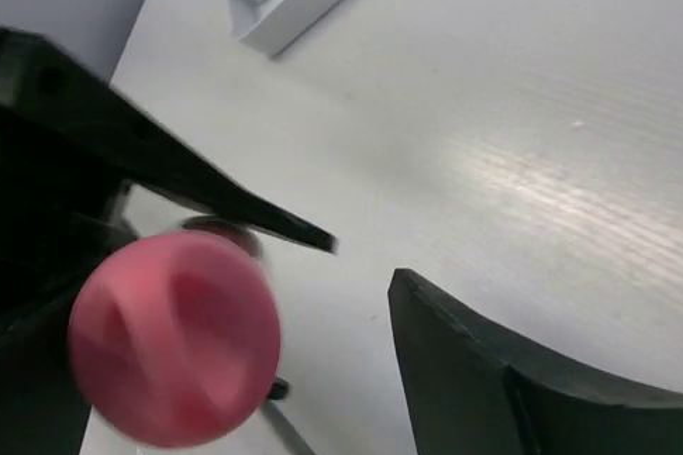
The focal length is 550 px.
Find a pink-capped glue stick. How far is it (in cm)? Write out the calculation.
Position in the image: (173, 335)
Edge pixels: (149, 237), (200, 442)
Size in the image = √((200 − 149)² + (442 − 237)²) = 211 px
Physical size ≈ 4.2 cm
Distance from the camera = focal length × physical size / size in the image = 550 × 4.2 / 211 = 10.9 cm
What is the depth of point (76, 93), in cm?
15.2
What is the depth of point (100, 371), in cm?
10.7
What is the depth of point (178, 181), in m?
0.173
